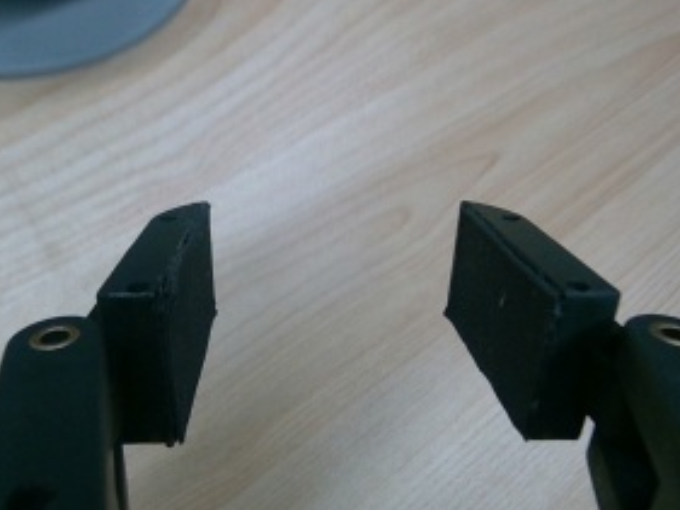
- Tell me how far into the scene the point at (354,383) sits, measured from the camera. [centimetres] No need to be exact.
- 17 centimetres
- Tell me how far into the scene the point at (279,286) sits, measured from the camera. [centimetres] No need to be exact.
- 18 centimetres
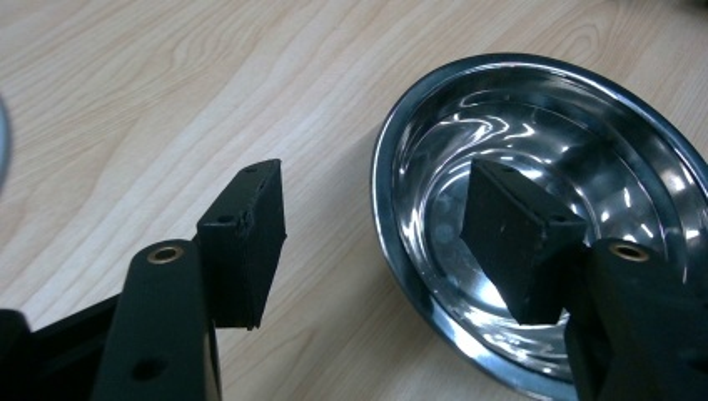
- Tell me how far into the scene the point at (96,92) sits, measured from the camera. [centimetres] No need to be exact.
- 19 centimetres
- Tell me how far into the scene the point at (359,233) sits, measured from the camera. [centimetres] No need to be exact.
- 17 centimetres
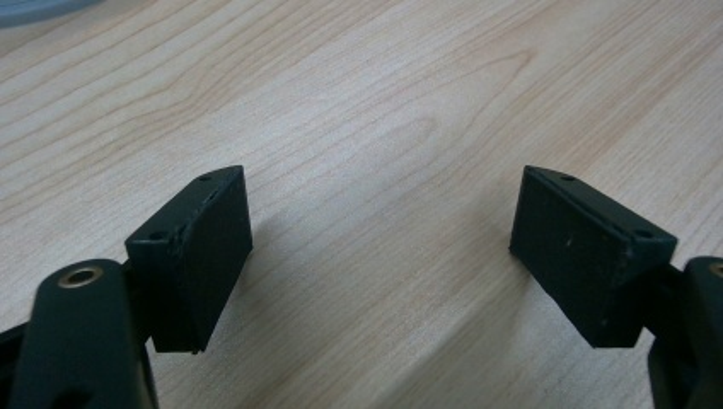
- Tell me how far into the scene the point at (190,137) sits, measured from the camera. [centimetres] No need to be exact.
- 12 centimetres
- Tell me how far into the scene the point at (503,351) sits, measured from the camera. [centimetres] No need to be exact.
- 9 centimetres
